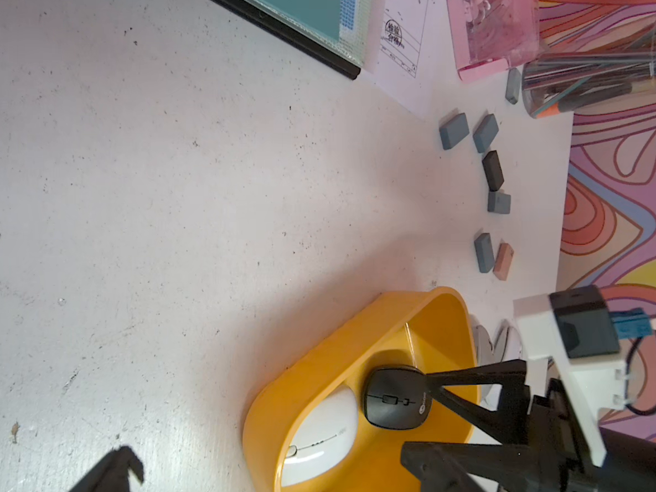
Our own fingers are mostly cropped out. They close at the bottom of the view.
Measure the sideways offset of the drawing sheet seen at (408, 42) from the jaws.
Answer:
13.6 centimeters to the right.
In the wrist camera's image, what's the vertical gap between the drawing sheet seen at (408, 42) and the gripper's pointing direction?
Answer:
10.6 centimeters up.
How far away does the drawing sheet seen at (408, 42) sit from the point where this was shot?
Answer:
37.8 centimeters.
